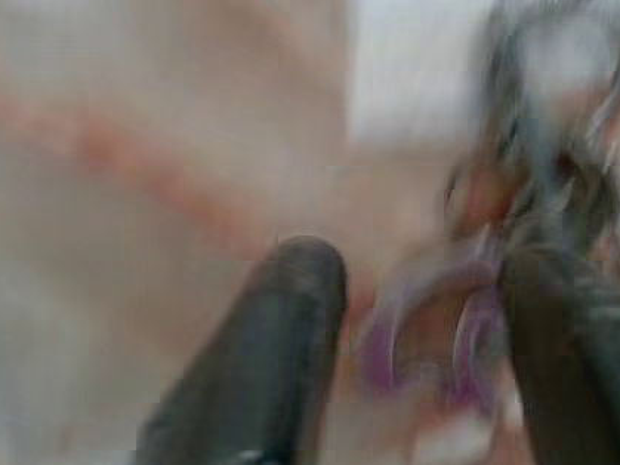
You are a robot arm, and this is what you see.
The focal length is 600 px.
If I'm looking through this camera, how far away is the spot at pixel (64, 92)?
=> Close to 12.8 cm.
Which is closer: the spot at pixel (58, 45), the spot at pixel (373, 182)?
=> Should be the spot at pixel (58, 45).
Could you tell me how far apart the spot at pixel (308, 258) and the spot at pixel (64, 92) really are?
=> Best guess: 6.8 cm.
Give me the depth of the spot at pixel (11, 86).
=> About 12.7 cm.
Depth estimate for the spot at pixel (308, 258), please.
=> I'd say 9.7 cm.
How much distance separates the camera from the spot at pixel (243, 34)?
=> Approximately 12.5 cm.
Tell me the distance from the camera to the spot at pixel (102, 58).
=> I'd say 12.6 cm.
